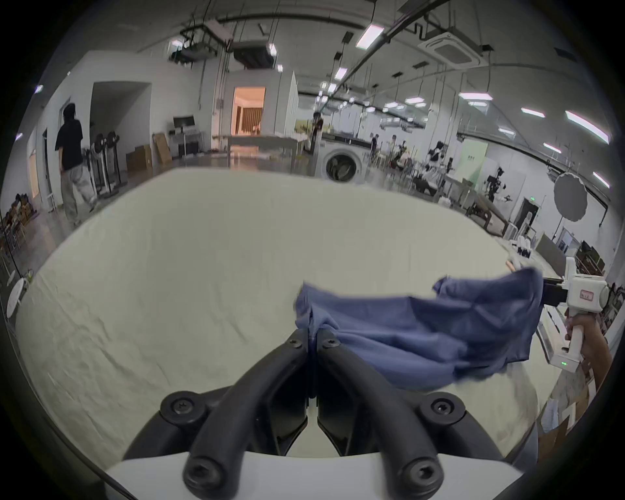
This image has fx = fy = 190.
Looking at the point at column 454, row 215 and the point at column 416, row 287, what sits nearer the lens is the point at column 416, row 287.
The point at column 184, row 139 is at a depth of 3861 millimetres.
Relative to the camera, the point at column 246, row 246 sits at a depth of 374 millimetres.
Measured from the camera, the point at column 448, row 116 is 4450 millimetres away.
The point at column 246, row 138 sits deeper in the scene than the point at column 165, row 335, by 1415 millimetres.
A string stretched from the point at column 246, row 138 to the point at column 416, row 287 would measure 1973 millimetres.
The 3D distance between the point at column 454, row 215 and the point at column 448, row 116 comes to 7298 millimetres.
